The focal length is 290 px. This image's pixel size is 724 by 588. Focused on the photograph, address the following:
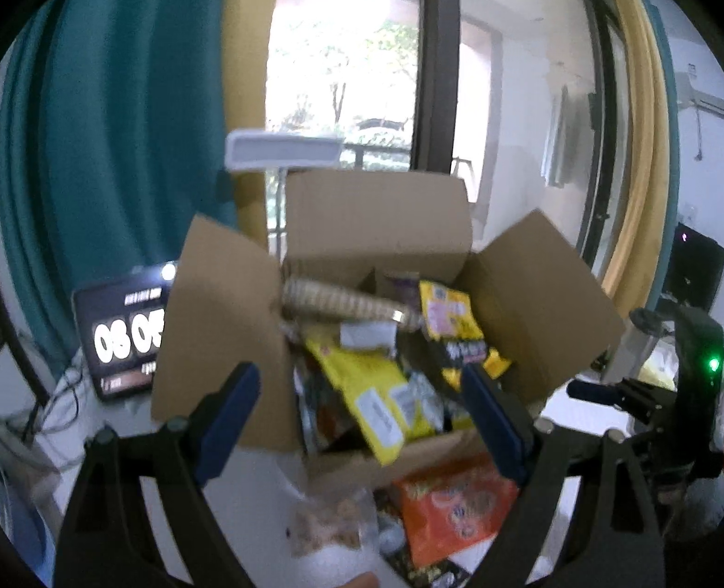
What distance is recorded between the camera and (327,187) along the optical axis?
34.3 centimetres

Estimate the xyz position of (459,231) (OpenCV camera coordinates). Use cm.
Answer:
(14.1, -8.9, 38.8)

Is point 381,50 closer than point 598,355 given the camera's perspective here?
No

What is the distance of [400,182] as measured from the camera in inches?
14.44

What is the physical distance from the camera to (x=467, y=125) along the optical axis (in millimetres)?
671

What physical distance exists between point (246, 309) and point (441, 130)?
0.499m

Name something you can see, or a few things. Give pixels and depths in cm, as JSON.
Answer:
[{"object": "orange bag", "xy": [453, 507], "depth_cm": 22.7}, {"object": "open cardboard box", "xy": [378, 228], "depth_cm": 36.0}, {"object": "yellow bag", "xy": [365, 386], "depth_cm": 22.7}, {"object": "clock", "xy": [118, 330], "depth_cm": 29.6}, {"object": "yellow-and-black bag", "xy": [453, 326], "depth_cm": 35.5}]

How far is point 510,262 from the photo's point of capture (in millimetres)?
342

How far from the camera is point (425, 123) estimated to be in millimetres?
496

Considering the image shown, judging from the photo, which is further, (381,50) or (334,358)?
(381,50)

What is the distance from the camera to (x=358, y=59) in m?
0.475

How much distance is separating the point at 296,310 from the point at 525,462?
0.224 meters

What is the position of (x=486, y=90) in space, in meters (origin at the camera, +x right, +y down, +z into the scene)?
(0.363, -0.586, 0.615)

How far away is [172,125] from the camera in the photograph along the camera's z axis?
262 mm

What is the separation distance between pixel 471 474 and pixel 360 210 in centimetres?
34.6

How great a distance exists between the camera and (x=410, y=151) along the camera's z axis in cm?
55.8

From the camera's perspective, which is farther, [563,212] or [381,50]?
[563,212]

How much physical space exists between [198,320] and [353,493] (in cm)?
21.5
